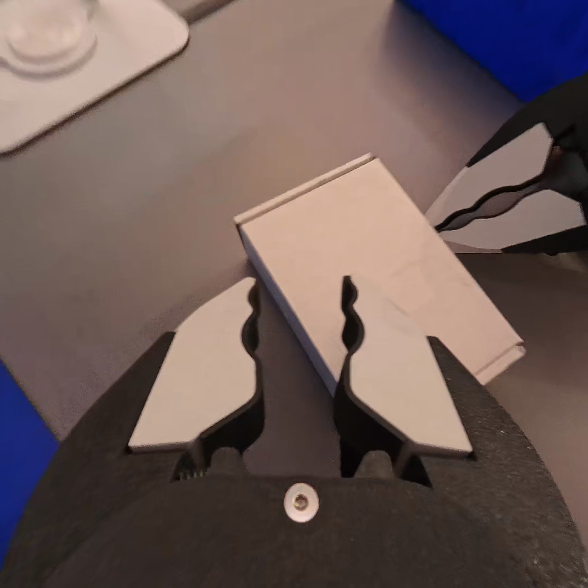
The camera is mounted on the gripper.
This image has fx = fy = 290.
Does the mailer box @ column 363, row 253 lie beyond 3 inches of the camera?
Yes.
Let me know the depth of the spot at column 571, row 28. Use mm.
About 218 millimetres.
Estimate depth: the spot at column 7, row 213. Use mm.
About 243 millimetres.
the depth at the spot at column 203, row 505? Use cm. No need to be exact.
About 5 centimetres.
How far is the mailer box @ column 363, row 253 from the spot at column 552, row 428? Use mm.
About 185 millimetres.
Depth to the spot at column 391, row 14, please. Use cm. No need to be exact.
About 31 centimetres.
